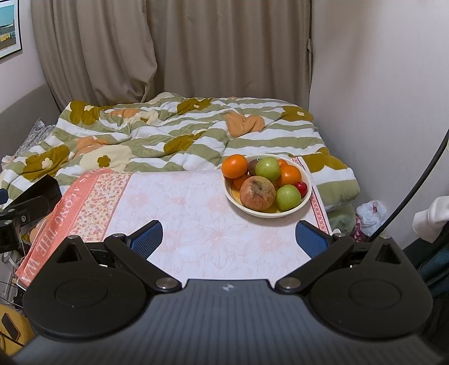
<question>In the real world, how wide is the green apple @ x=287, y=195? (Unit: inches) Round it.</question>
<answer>2</answer>
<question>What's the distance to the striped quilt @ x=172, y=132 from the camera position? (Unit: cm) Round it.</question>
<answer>107</answer>
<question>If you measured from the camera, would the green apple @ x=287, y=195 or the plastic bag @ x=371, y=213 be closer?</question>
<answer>green apple</answer>
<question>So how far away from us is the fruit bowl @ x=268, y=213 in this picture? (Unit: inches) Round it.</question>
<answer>15</answer>
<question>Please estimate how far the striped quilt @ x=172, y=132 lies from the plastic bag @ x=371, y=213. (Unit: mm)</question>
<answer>1036</answer>
